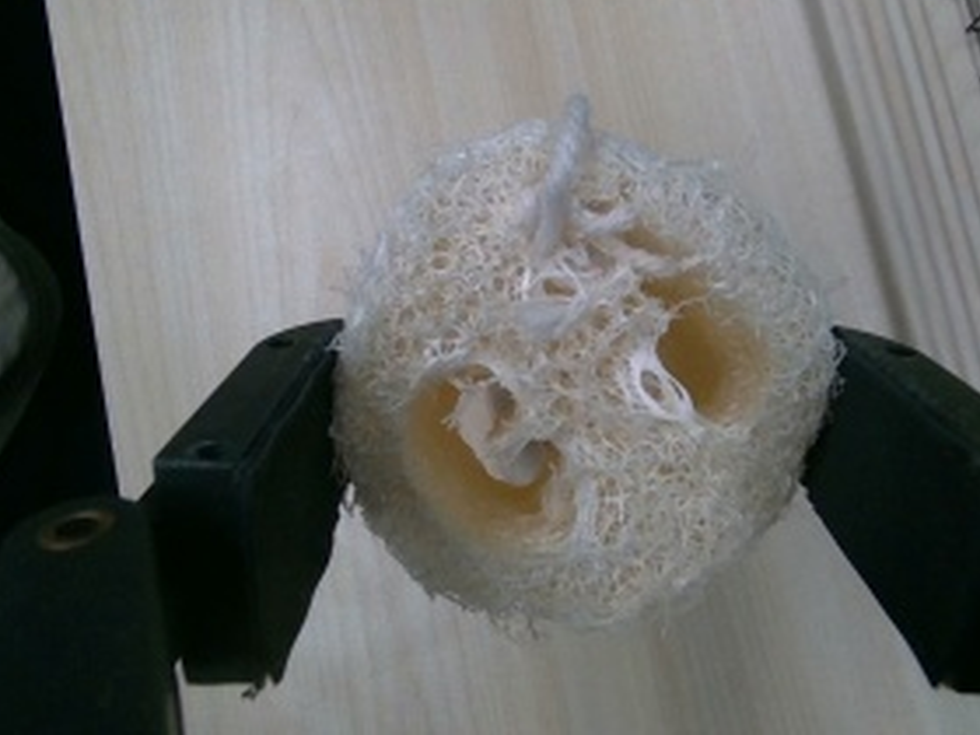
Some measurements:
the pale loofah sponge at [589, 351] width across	5.1cm
